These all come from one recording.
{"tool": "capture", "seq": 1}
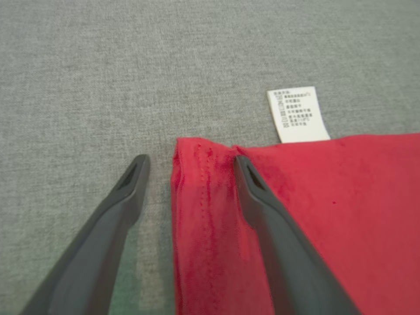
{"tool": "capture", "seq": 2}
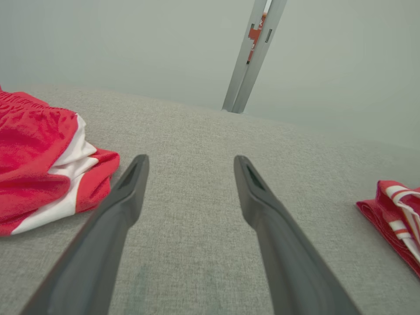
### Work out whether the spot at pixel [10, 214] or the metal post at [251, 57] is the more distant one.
The metal post at [251, 57] is further.

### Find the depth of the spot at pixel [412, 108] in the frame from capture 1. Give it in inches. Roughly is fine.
Depth: 5 in.

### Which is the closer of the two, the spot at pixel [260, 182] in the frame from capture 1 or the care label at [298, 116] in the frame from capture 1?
The nearer one is the spot at pixel [260, 182] in the frame from capture 1.

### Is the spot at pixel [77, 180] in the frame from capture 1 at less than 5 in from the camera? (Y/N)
Y

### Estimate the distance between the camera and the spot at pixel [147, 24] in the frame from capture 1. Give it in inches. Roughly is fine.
5 in or so.

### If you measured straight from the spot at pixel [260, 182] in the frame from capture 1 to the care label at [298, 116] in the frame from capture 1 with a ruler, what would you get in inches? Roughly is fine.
Estimated: 2 in.

